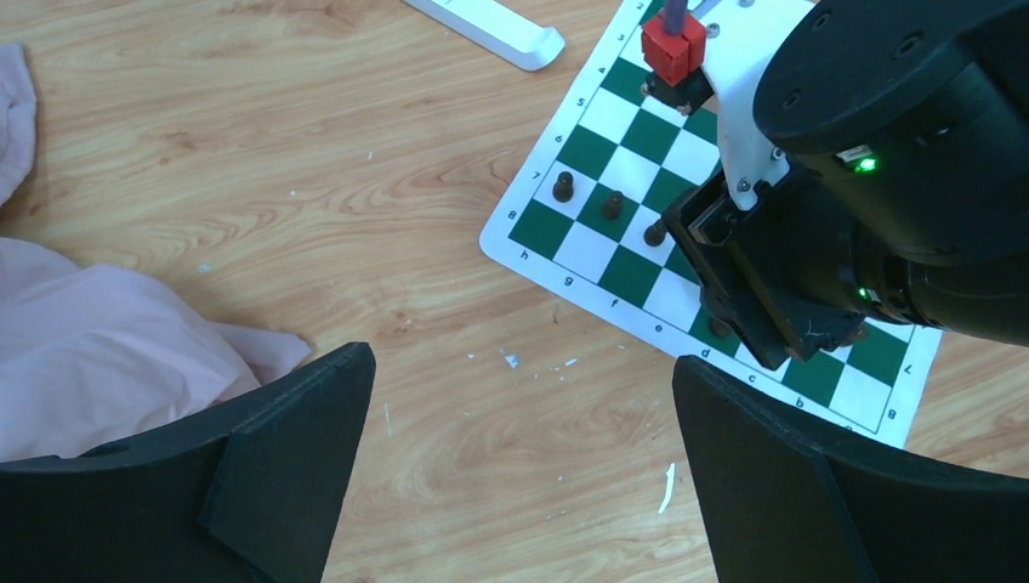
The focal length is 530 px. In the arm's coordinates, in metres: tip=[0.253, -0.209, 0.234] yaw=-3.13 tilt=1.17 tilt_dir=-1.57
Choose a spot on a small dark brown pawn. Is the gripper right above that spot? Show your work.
Small dark brown pawn: pixel (612, 205)
Going straight down, the gripper lands at: (510, 418)
Error right in the image ≈ 0.069 m
Error up in the image ≈ 0.150 m
Image right, in the arm's axes = (cos(yaw), sin(yaw)) = (cos(-3.13), sin(-3.13)) = (-1.000, -0.012)
Image up, in the arm's axes = (-sin(yaw), cos(yaw)) = (0.012, -1.000)
Move = error right × image right + error up × image up = 0.069 × (-1.000, -0.012) + 0.150 × (0.012, -1.000) = (-0.067, -0.151) m
New position = tip + move = (0.253, -0.209) + (-0.067, -0.151) = (0.186, -0.360) m
Length of the move = √((-0.067)² + (-0.151)²) = 0.165 m
Lined up (within 0.02 m)? 0.165 ≥ 0.02, so no
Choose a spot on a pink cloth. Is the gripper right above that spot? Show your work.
Pink cloth: pixel (115, 361)
Going straight down, the gripper lands at: (510, 418)
Error right in the image ≈ -0.197 m
Error up in the image ≈ 0.013 m
Image right, in the arm's axes = (cos(yaw), sin(yaw)) = (cos(-3.13), sin(-3.13)) = (-1.000, -0.012)
Image up, in the arm's axes = (-sin(yaw), cos(yaw)) = (0.012, -1.000)
Move = error right × image right + error up × image up = -0.197 × (-1.000, -0.012) + 0.013 × (0.012, -1.000) = (0.197, -0.011) m
New position = tip + move = (0.253, -0.209) + (0.197, -0.011) = (0.450, -0.220) m
Length of the move = √(0.197² + (-0.011)²) = 0.197 m
Lined up (within 0.02 m)? 0.197 ≥ 0.02, so no
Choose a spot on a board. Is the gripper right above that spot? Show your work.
Board: pixel (634, 148)
Going straight down, the gripper lands at: (510, 418)
Error right in the image ≈ 0.091 m
Error up in the image ≈ 0.210 m
Image right, in the arm's axes = (cos(yaw), sin(yaw)) = (cos(-3.13), sin(-3.13)) = (-1.000, -0.012)
Image up, in the arm's axes = (-sin(yaw), cos(yaw)) = (0.012, -1.000)
Move = error right × image right + error up × image up = 0.091 × (-1.000, -0.012) + 0.210 × (0.012, -1.000) = (-0.088, -0.211) m
New position = tip + move = (0.253, -0.209) + (-0.088, -0.211) = (0.165, -0.420) m
Length of the move = √((-0.088)² + (-0.211)²) = 0.229 m
Lined up (within 0.02 m)? 0.229 ≥ 0.02, so no
